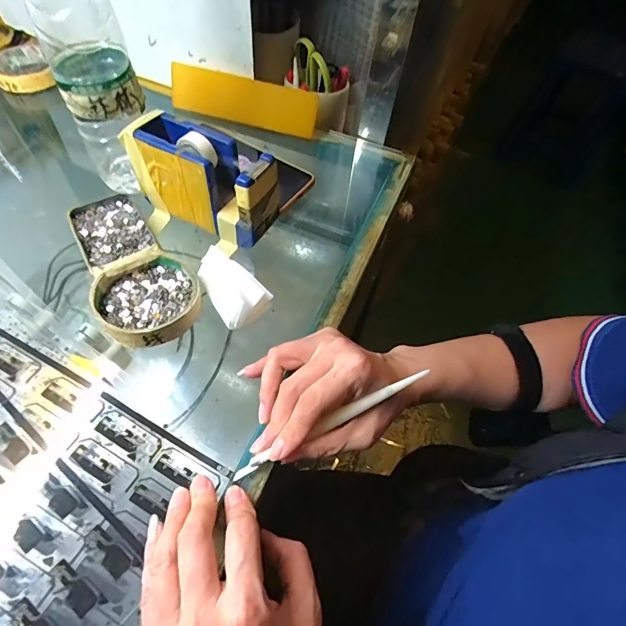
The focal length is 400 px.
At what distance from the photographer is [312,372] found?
0.274 m

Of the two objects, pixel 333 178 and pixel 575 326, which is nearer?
pixel 575 326

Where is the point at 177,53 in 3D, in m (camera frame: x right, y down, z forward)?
(-0.172, -0.330, 0.504)

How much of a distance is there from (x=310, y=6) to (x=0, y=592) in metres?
0.642

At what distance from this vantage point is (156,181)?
36.8cm

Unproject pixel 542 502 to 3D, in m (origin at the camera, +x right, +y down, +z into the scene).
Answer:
(0.133, 0.110, 0.229)

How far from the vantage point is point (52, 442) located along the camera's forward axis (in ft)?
0.858

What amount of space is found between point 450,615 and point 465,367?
0.165 meters

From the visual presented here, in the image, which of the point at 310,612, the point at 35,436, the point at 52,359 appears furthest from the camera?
the point at 52,359

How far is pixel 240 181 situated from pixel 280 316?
28.5 cm

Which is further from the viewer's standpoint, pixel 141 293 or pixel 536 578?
pixel 141 293

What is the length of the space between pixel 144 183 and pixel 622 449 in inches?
16.47

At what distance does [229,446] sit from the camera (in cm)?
44.3

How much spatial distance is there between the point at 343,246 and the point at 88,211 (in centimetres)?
35.6

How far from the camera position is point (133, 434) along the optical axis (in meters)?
0.274

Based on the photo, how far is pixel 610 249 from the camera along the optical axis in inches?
60.67

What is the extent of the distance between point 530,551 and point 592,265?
5.866 feet

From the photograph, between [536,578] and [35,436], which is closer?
[536,578]

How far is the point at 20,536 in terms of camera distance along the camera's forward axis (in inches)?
9.16

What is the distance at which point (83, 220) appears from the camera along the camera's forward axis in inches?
14.80

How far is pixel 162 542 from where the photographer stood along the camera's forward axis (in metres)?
0.222

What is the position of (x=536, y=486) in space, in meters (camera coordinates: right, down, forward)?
(0.137, 0.106, 0.242)

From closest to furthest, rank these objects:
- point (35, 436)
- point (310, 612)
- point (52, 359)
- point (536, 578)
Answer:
point (536, 578)
point (310, 612)
point (35, 436)
point (52, 359)
